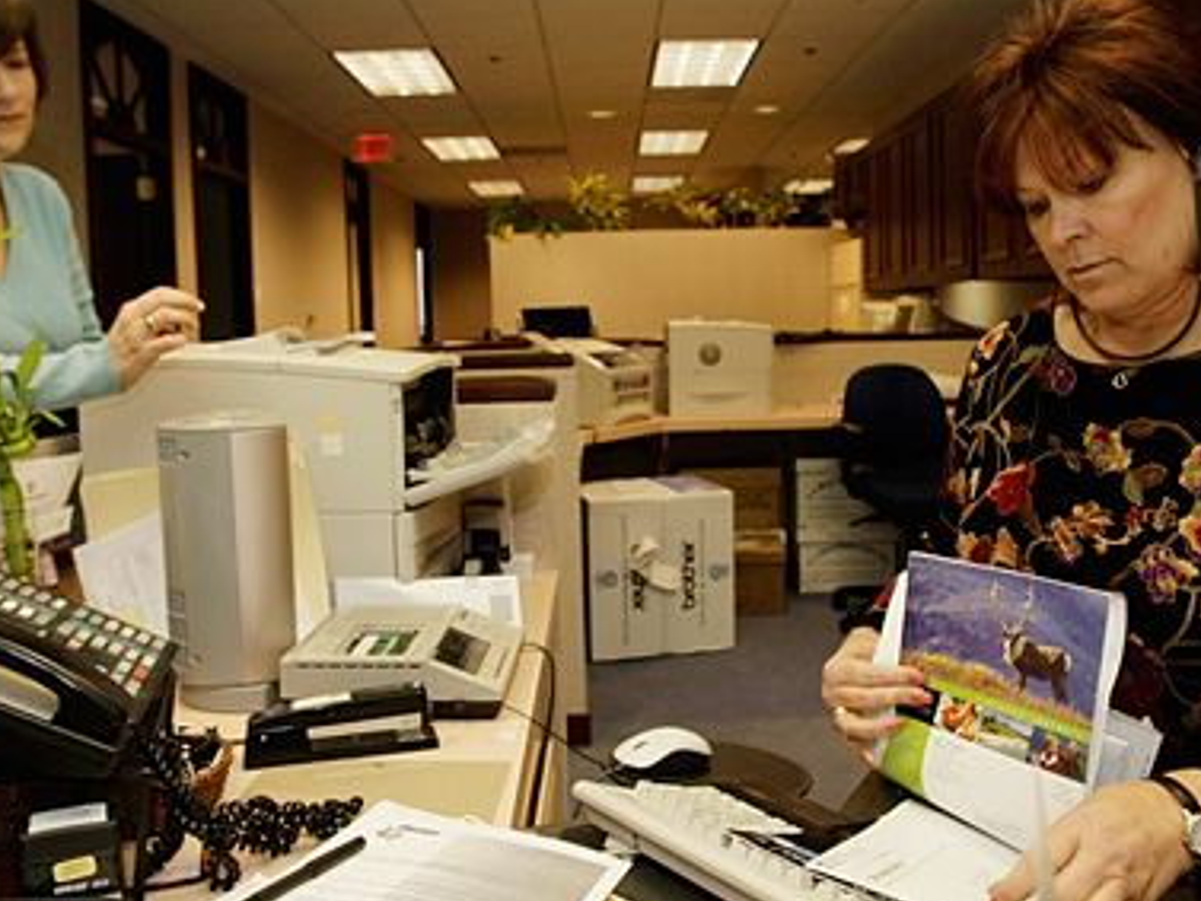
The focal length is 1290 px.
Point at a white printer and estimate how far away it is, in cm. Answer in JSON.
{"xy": [336, 434], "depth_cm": 141.1}
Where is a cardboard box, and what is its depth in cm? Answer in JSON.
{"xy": [657, 568], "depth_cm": 317.0}
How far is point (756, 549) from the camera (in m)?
3.609
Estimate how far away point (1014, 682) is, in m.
0.907
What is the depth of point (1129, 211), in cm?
99.5
